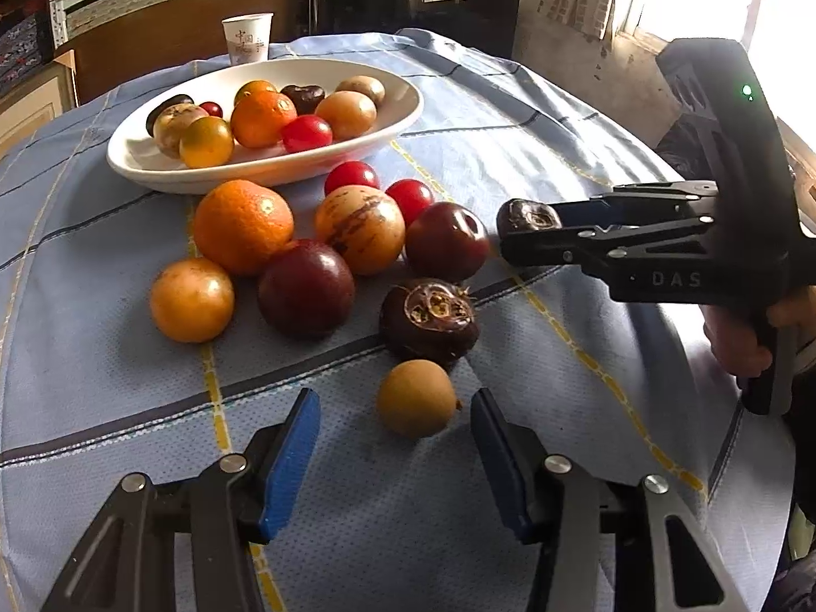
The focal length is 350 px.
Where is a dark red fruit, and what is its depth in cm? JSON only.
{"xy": [306, 293], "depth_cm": 12.5}
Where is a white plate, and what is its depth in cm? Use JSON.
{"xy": [134, 154], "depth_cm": 19.8}
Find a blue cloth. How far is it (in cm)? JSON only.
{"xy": [394, 568], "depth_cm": 9.2}
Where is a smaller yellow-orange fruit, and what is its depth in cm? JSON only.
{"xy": [192, 298], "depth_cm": 12.2}
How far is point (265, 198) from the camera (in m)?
0.14
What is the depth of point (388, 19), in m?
1.95
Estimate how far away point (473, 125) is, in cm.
30.3
